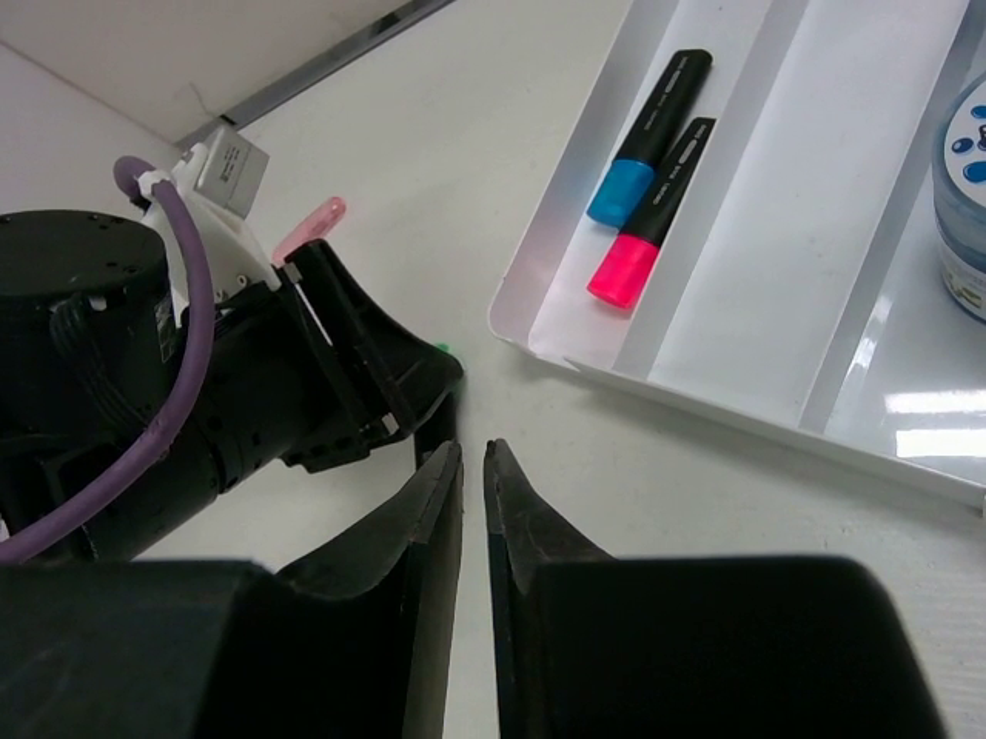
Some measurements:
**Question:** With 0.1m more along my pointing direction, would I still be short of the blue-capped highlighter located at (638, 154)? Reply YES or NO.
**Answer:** YES.

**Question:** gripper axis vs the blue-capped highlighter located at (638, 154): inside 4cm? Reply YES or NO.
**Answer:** NO.

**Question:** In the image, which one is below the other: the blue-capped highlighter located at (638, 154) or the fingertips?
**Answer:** The fingertips.

